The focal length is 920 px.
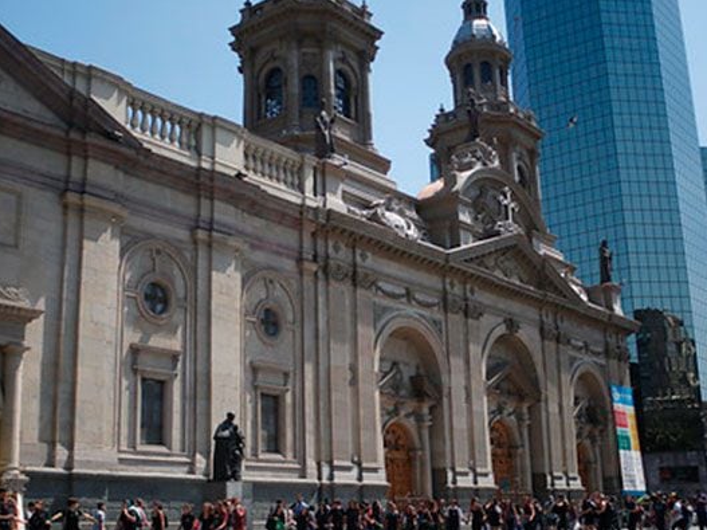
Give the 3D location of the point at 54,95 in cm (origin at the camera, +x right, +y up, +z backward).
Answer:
(-865, 489, -2676)

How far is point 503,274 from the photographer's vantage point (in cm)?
4462

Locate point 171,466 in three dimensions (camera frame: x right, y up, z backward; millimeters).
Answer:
(-5410, -5971, -27312)

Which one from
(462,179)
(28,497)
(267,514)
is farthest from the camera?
(462,179)

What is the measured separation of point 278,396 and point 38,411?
9.22m

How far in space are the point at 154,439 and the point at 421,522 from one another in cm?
929

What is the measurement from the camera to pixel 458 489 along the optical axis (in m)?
38.0

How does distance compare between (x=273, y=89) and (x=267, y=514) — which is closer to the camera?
(x=267, y=514)

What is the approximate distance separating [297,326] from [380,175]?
13652 millimetres

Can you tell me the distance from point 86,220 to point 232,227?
18.7 feet

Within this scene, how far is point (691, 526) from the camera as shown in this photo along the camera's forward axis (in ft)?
160

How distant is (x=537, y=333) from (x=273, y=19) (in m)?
21.0

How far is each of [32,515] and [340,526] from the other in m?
9.57

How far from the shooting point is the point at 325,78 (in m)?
46.3

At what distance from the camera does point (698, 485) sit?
7832 cm

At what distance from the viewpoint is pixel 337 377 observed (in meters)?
33.5

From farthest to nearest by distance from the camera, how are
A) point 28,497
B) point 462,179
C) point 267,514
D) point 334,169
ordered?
point 462,179, point 334,169, point 267,514, point 28,497

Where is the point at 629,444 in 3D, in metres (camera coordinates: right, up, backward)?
(15.62, -10.16, -51.68)

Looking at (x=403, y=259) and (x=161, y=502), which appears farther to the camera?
(x=403, y=259)

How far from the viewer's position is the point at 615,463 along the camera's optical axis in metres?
51.1

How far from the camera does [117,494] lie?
25.5 m

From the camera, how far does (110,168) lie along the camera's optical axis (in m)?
27.8

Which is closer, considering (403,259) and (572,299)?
(403,259)
